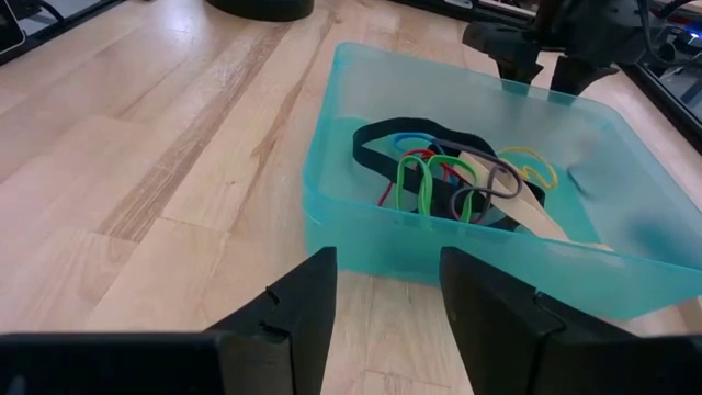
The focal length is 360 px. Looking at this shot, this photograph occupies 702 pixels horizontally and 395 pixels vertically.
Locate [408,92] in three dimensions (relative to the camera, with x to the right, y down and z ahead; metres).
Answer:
(0.049, -0.097, 0.319)

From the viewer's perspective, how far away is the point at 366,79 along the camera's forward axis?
31.3 centimetres

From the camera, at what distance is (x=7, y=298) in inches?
6.82

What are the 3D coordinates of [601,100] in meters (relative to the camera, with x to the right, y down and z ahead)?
(0.349, -0.141, 0.497)

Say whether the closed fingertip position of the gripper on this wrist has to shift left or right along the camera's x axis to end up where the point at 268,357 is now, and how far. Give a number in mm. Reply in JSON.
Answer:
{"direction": "left", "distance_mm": 22}

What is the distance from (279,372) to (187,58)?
0.378m

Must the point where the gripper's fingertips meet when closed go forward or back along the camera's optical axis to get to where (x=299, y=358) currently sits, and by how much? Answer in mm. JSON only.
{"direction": "back", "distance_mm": 45}

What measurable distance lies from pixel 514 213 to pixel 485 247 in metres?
0.065

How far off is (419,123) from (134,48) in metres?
0.288

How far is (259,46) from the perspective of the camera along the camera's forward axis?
15.78 inches

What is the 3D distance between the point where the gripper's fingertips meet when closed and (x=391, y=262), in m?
0.106

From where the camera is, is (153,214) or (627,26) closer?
(153,214)

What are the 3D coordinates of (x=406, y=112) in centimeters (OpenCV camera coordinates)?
(4.9, -8.2, 33.3)

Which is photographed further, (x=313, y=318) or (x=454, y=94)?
(x=454, y=94)

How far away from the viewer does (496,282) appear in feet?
0.261

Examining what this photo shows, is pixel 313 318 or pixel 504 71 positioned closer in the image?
pixel 313 318

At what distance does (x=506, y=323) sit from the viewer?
0.069 metres

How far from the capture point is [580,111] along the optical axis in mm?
318

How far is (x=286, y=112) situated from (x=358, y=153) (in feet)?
0.285

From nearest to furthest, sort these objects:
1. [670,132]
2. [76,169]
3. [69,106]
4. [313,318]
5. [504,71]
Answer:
1. [313,318]
2. [76,169]
3. [69,106]
4. [504,71]
5. [670,132]

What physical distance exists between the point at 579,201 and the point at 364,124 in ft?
0.685

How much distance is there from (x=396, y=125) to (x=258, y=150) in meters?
0.121

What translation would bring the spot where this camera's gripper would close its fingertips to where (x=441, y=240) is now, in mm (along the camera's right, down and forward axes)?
(37, 3, 82)

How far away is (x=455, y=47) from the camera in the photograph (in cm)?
52.3

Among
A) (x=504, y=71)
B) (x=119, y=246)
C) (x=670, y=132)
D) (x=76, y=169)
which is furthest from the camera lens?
(x=670, y=132)

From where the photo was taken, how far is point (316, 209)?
18.3 centimetres

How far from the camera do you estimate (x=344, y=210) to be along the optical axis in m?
0.181
